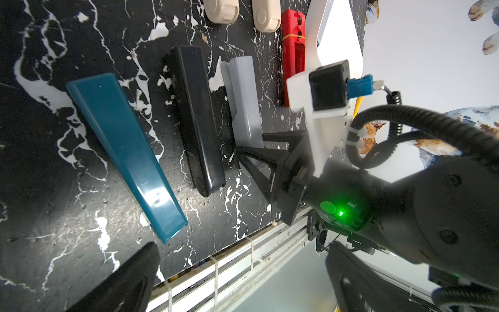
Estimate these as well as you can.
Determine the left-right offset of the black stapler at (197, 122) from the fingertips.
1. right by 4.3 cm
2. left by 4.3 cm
2
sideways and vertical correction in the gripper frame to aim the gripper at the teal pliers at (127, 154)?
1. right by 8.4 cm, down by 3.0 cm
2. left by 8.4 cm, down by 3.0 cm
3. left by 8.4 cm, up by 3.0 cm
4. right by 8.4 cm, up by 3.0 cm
3
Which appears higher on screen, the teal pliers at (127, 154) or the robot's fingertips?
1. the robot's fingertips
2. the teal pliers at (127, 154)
2
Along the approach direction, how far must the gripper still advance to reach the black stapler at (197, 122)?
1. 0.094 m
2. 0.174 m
1
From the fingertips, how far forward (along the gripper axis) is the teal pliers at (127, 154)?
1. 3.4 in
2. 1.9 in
2
